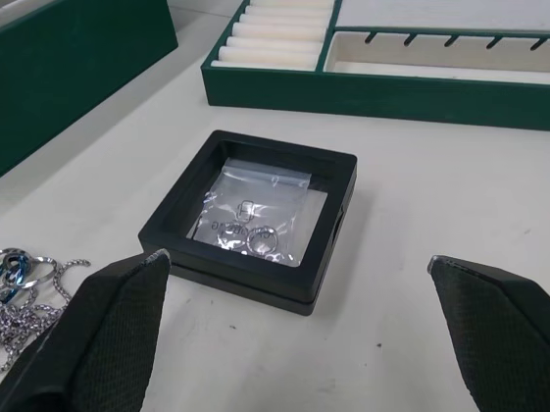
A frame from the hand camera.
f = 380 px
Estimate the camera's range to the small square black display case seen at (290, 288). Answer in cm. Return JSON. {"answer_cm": 12.8}
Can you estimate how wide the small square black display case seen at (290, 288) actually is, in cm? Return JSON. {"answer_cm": 6.9}
